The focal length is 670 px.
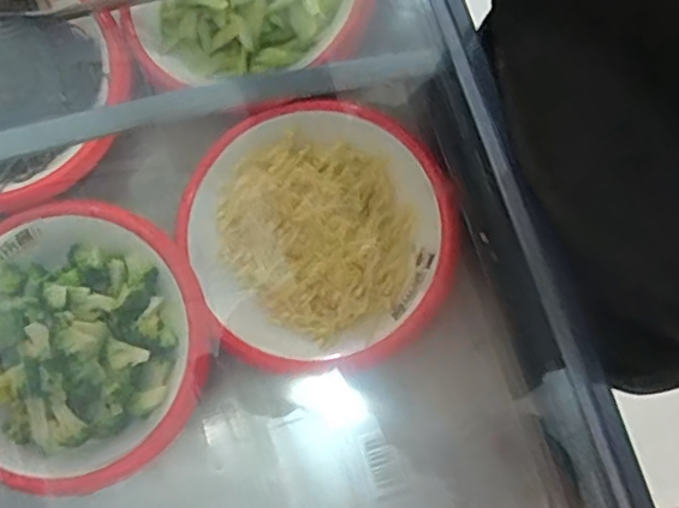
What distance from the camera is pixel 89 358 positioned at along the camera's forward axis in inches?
25.49

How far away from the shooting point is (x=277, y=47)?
28.85 inches

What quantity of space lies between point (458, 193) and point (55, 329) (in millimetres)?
432

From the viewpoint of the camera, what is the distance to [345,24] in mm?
712

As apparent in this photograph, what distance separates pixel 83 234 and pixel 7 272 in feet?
0.297

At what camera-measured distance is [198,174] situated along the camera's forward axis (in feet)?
2.345

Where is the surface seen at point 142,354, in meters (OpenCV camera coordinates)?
(-0.199, 0.101, 0.662)

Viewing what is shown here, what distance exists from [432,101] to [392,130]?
2.22 inches

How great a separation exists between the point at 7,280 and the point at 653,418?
0.715m

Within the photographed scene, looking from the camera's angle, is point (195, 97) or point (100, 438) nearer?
point (195, 97)

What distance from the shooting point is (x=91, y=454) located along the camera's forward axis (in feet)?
2.172

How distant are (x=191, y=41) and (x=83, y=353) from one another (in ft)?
1.209

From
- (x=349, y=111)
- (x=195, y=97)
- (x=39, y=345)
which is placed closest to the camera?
(x=195, y=97)

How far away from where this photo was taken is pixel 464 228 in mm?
714

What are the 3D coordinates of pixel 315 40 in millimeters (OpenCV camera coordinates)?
(-27, -236, 739)

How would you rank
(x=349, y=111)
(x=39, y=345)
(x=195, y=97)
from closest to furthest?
(x=195, y=97) → (x=39, y=345) → (x=349, y=111)

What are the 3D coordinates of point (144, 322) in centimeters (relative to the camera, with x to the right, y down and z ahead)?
(-20.1, 7.0, 67.7)

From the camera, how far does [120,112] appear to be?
1.655 feet

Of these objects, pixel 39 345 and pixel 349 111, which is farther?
pixel 349 111

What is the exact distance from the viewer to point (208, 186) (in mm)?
719

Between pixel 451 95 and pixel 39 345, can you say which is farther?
pixel 451 95

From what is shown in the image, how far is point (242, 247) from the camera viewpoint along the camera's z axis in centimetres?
72.5

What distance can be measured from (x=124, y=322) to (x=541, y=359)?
438 mm
